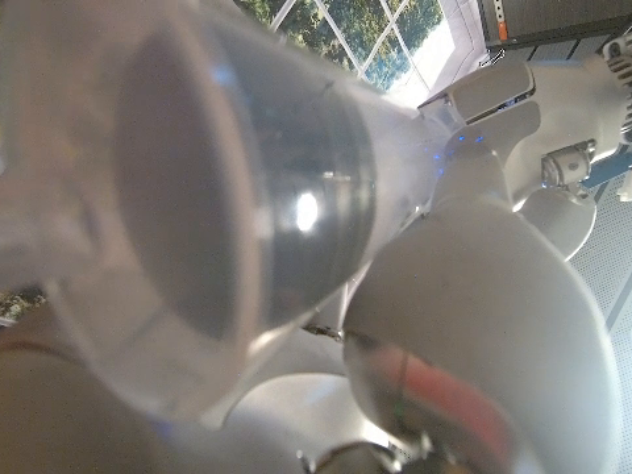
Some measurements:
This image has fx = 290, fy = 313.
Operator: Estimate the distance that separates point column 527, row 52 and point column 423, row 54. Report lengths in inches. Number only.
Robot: 57.7
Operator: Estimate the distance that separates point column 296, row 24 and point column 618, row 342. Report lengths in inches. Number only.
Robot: 58.9
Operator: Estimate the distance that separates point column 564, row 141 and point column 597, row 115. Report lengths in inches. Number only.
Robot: 0.7
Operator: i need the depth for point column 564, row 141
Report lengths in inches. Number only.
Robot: 7.4
